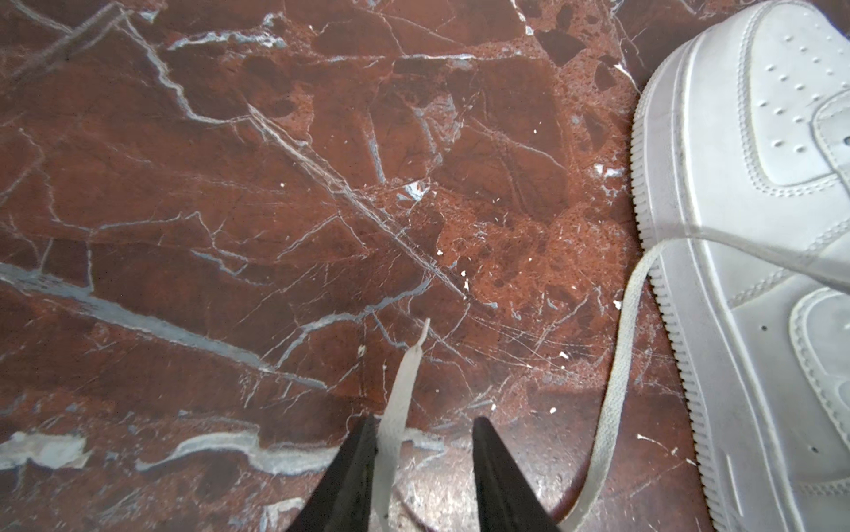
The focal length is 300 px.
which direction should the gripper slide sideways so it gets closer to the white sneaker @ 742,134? right
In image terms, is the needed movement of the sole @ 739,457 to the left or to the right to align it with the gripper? left
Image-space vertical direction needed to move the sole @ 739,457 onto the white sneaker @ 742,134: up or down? up
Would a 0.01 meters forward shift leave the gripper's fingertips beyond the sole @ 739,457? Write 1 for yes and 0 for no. 0
